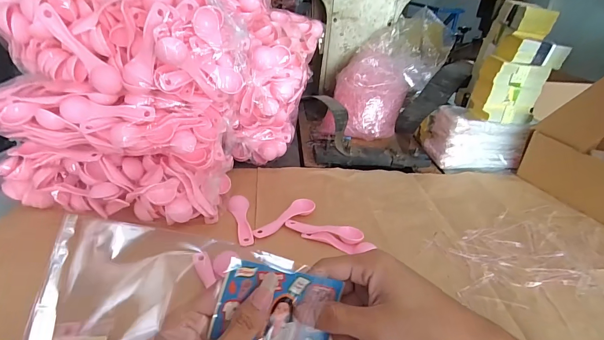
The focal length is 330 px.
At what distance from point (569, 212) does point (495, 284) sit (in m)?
0.266

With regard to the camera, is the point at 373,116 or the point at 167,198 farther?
the point at 373,116

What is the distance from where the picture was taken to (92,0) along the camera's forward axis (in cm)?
39.9

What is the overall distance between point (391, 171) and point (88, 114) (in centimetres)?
50.7

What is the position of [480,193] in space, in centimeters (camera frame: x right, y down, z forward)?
(32.0, 4.2, 59.2)

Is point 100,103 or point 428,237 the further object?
point 428,237

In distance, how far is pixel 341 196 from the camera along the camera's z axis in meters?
0.557

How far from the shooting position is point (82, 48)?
1.290ft

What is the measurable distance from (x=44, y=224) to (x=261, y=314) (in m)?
0.403

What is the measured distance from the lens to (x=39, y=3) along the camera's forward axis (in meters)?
0.378

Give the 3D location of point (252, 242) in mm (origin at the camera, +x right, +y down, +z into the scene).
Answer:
(-68, 101, 459)

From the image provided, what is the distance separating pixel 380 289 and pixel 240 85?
316 millimetres

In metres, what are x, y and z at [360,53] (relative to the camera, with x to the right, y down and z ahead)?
(0.141, -0.280, 0.798)

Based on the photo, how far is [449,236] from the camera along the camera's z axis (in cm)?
49.0

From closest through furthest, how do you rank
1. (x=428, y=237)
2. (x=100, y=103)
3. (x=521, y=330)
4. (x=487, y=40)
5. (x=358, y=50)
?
(x=521, y=330)
(x=100, y=103)
(x=428, y=237)
(x=487, y=40)
(x=358, y=50)

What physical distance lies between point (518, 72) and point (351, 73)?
1.063ft

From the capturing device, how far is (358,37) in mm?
789

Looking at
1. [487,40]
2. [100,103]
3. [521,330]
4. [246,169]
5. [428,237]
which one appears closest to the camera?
[521,330]

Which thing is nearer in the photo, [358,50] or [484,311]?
[484,311]

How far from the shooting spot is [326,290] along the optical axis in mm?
260

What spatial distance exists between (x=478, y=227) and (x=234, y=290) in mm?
410

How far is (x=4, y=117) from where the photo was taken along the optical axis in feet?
1.372

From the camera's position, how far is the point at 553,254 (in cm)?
46.8
